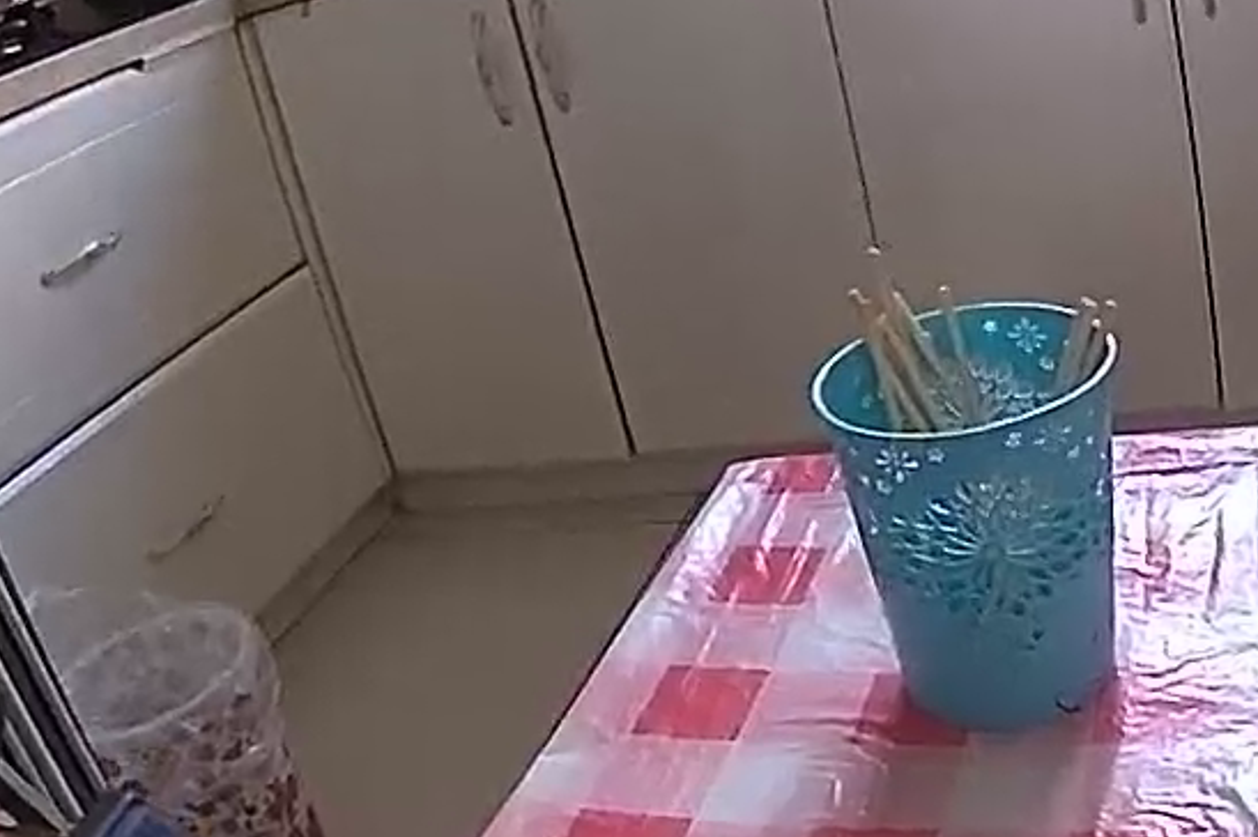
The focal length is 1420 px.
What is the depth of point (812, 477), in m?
0.86
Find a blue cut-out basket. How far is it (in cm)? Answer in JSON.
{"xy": [987, 525], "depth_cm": 56.4}
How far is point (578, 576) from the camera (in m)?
1.73
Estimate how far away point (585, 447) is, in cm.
185.2
